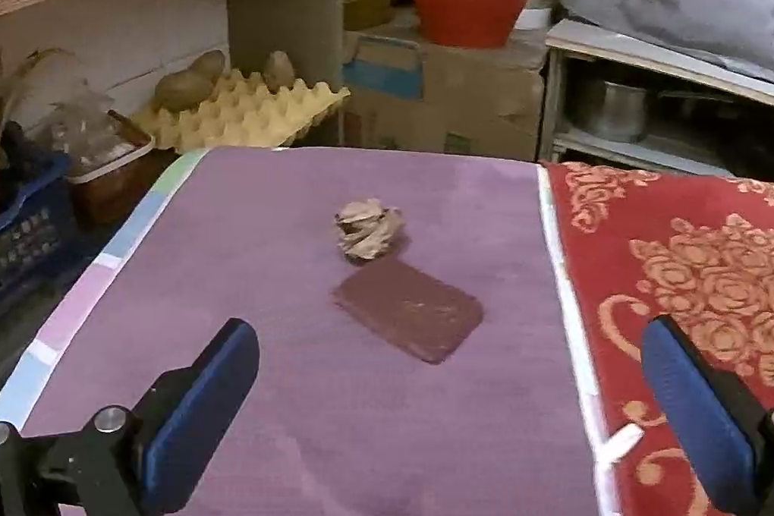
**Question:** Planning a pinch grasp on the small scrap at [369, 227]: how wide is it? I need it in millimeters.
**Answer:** Maybe 46 millimeters.

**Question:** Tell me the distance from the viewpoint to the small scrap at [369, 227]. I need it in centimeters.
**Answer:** It's roughly 32.2 centimeters from the lens.

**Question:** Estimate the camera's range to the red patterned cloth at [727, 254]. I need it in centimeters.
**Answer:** 36.2 centimeters.

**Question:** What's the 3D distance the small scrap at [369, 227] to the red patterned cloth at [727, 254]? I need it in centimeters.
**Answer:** The distance is about 30.7 centimeters.

